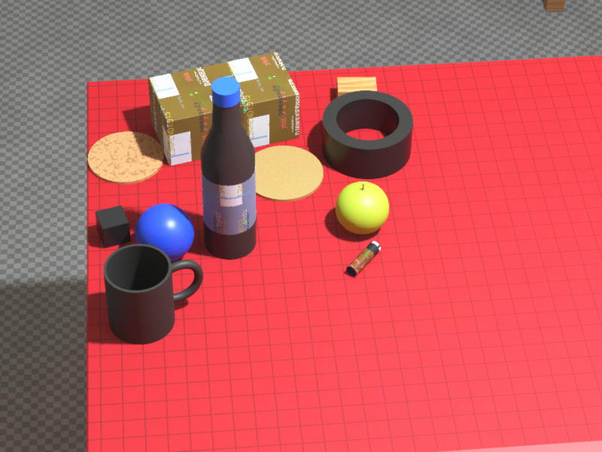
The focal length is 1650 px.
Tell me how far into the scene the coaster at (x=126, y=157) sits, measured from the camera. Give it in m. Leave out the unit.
2.01
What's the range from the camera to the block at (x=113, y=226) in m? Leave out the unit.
1.88
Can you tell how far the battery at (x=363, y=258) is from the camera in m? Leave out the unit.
1.87
